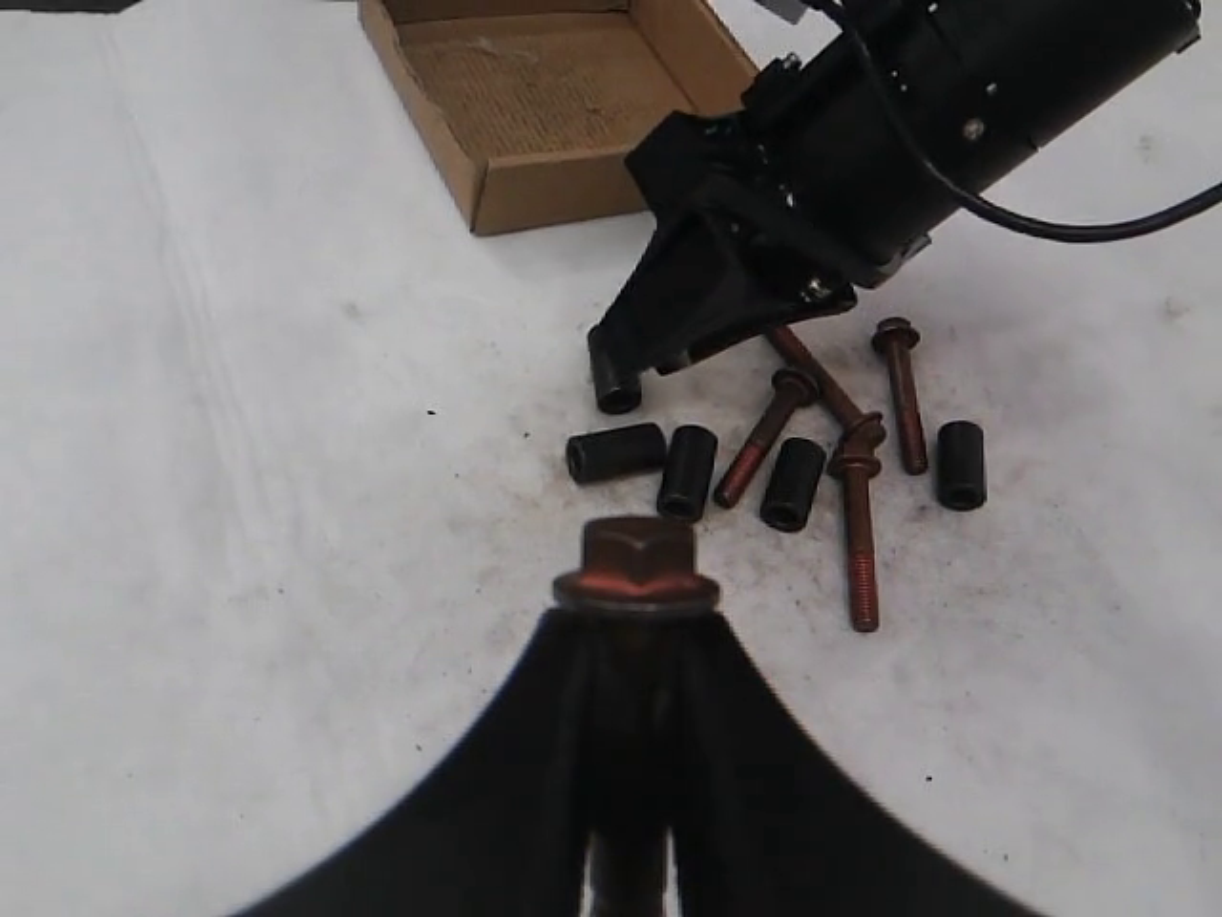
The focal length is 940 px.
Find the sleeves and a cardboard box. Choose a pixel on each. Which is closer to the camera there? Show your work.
Sleeves: pixel (615, 455), depth ~ 33.6 cm
Cardboard box: pixel (571, 188), depth ~ 40.2 cm
Depths: 33.6 < 40.2
Closer: sleeves
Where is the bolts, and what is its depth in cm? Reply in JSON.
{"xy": [860, 514], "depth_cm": 35.4}
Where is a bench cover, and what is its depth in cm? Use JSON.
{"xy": [251, 480], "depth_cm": 31.0}
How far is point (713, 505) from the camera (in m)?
0.351
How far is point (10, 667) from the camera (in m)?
0.260
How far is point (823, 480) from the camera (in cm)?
37.0
